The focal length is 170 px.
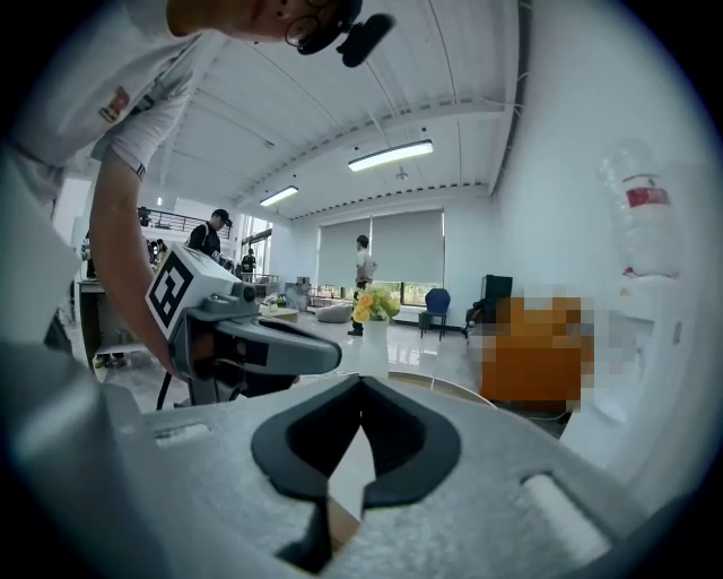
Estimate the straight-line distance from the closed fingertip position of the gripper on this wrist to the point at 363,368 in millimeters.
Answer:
408

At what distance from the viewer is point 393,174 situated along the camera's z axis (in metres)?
2.869

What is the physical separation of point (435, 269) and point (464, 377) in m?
2.502

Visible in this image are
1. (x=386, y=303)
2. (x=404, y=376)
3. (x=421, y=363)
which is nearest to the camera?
(x=386, y=303)

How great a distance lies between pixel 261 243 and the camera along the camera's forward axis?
526.2 centimetres

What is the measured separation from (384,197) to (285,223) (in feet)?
10.363

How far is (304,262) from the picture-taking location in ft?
15.997

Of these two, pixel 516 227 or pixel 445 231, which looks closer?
pixel 516 227

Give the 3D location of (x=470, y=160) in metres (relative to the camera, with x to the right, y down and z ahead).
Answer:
(1.765, -2.166, 2.143)

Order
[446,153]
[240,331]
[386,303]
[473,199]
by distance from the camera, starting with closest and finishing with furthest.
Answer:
[240,331] → [386,303] → [446,153] → [473,199]

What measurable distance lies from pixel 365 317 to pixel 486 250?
3.525 m

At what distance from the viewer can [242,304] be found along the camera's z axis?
15.6 centimetres

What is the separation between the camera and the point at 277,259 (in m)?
5.313

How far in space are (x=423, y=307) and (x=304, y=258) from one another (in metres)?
3.573

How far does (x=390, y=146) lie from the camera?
2075mm

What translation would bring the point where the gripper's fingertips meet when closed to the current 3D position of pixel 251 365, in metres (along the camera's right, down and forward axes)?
(-0.083, 0.007, 0.009)

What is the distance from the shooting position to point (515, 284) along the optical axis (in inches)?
76.88

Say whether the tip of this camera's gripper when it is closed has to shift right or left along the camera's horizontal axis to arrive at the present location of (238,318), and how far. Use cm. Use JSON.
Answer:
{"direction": "left", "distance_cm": 11.6}

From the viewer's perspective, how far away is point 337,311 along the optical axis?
362.1 cm

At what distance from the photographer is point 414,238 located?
12.085ft

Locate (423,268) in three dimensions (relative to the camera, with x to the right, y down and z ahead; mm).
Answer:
(1290, -478, 3602)

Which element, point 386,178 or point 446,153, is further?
point 386,178

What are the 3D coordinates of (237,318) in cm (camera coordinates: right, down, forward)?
(-12.3, 2.7, 14.3)

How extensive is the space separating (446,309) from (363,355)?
274.2cm

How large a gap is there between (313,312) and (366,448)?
4.393 m

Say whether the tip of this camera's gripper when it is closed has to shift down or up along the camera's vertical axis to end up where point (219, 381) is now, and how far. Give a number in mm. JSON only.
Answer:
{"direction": "down", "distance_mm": 35}

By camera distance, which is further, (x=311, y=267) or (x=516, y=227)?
(x=311, y=267)
